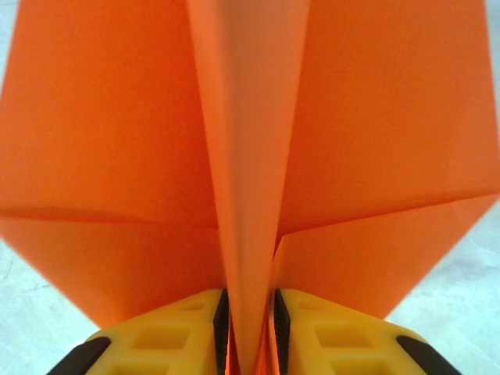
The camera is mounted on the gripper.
**For pointing straight at the wings at pixel (375, 117), is the needed shift up or down in the camera frame?**
up

**To line the hand up with the keel at pixel (248, 234), how far left or right, and how far up or down in m?**
0.001 m to the left, 0.028 m up

**What side-to-side motion aligns the claw with the wings at pixel (375, 117) in m?**
0.031 m to the right

